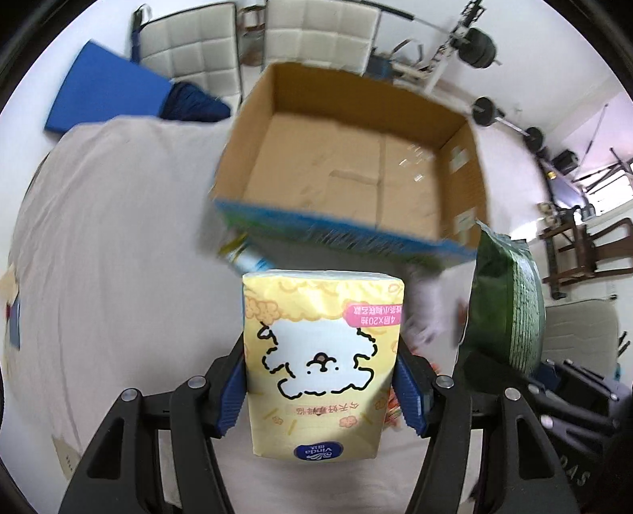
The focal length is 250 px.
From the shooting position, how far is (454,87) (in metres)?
1.488

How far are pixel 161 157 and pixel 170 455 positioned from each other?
465 mm

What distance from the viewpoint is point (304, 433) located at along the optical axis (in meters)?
0.085

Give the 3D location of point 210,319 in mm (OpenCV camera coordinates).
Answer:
(-133, 77, 281)

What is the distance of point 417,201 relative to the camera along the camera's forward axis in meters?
0.356

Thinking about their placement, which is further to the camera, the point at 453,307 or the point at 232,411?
the point at 453,307

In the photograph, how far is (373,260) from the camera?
32.9 cm

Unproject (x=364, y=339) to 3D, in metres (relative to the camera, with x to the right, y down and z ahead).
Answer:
(0.019, 0.032, 0.090)

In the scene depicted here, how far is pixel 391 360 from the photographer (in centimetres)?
9.1

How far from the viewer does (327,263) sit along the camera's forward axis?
31.9cm

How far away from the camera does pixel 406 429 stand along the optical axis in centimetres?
28.1

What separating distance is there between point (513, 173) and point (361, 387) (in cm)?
219.2

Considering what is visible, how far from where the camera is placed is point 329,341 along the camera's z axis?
0.089 metres

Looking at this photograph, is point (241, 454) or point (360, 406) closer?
point (360, 406)

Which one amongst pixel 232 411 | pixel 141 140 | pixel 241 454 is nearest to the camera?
pixel 232 411

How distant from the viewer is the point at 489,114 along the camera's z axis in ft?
4.401

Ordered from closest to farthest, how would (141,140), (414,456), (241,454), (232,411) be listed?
(232,411) < (241,454) < (414,456) < (141,140)

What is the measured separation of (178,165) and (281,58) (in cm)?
66.0

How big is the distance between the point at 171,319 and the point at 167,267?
0.229 feet

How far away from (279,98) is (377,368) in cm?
39.1

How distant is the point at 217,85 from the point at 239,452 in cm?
100.8

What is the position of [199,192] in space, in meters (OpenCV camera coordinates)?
(-0.167, -0.094, 0.317)

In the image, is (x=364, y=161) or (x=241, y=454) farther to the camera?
(x=364, y=161)
